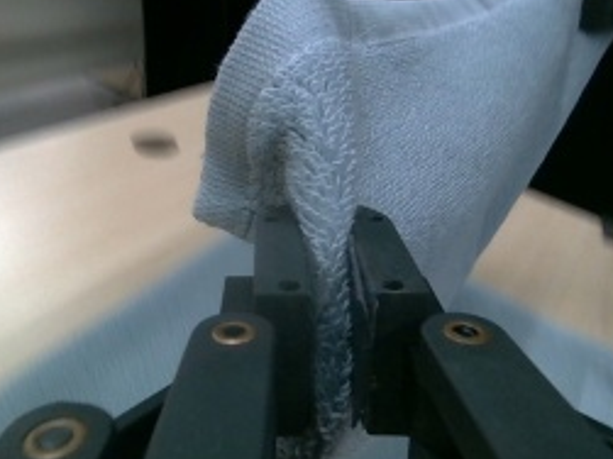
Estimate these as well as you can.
Input: Which object, the surface at [23, 362] or the surface at [360, 281], has more distance to the camera?
Output: the surface at [23, 362]
Input: Tell me if the surface at [343, 228] is farther away than the surface at [142, 223]. Return a boolean.
Output: false
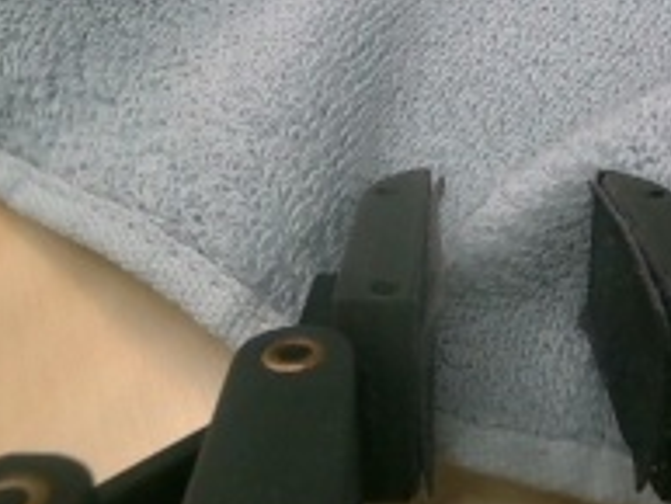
Input: Which object, the surface at [380, 279] or the surface at [311, 112], has more distance to the camera?
Output: the surface at [311, 112]
Input: Tell me if the surface at [276, 432] is farther away than the surface at [126, 324]. Return a boolean.
Output: false
